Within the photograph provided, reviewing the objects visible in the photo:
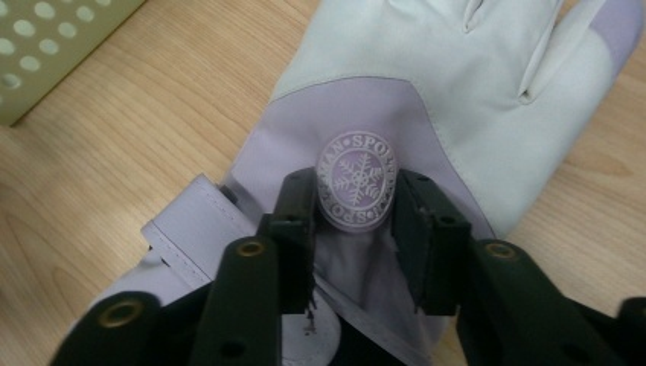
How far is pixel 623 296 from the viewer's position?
0.15 metres

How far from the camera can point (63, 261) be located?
0.605ft

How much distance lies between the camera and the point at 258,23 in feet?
0.71

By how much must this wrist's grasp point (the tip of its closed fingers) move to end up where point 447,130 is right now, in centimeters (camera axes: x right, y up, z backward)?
(3.8, 2.6, -1.2)

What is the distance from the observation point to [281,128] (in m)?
0.11

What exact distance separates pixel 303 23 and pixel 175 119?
102 millimetres

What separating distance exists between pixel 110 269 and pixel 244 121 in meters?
0.11

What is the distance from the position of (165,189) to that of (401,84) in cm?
14.3

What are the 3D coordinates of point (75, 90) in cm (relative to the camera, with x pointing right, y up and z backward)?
(-16.4, 6.1, -21.8)

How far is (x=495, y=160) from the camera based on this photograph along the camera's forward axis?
0.403 ft

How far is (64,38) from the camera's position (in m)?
0.21

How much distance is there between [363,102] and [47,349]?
0.664 ft

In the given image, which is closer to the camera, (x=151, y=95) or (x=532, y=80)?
(x=532, y=80)

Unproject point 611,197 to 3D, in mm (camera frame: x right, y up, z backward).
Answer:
(141, -7, -160)

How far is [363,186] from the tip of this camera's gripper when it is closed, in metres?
0.02

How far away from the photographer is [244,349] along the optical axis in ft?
0.15

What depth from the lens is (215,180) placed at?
189mm

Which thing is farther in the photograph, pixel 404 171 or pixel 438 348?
pixel 438 348

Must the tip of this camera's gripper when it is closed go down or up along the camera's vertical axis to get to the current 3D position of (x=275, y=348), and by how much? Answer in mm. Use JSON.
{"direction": "down", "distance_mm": 16}

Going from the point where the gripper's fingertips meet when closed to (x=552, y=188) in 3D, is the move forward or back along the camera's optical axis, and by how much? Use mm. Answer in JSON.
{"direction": "forward", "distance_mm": 52}

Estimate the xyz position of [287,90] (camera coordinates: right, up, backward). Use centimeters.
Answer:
(-1.2, 3.2, -11.5)

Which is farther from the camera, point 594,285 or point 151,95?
point 151,95

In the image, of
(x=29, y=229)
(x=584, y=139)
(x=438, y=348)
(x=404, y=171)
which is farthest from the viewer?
(x=29, y=229)

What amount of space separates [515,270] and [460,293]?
0.056 feet

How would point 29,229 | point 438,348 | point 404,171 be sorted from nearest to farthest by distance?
1. point 404,171
2. point 438,348
3. point 29,229

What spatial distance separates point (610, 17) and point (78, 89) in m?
0.28

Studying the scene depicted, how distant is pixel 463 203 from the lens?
0.353ft
